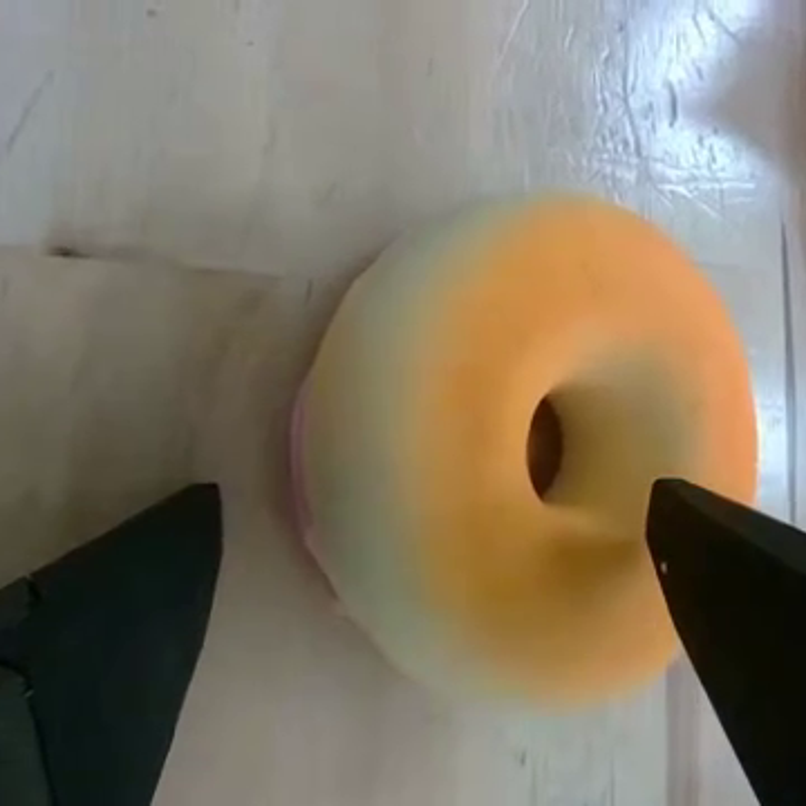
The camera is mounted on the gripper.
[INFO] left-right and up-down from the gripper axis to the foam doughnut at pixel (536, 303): 0.4 inches to the right and 1.3 inches up
